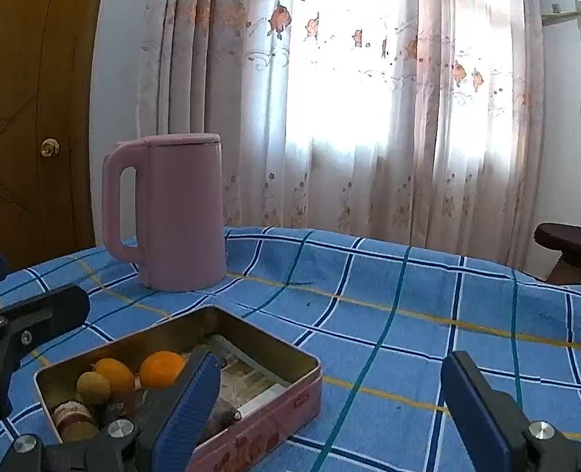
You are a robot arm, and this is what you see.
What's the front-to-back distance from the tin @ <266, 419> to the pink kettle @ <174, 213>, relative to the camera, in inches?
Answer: approximately 9.9 inches
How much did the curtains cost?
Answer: Can't tell from the photo.
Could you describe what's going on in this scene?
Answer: A table with a blue checked cloth holds a pink pitcher-like vessel with a handle and an open pink container with round orange items inside. Light comes through pale curtains behind the table, and a brown door stands to the left. Dark gripper parts show at the edges of the view.
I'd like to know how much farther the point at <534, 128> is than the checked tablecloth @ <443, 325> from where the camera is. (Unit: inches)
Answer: approximately 59.6 inches
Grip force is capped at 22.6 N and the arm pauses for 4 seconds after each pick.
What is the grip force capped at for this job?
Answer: The grip force is capped at 22.6 N.
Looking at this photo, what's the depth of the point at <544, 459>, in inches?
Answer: approximately 2.1 inches
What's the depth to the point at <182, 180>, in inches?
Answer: approximately 18.3 inches
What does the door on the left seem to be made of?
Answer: It looks like it is made of wood.
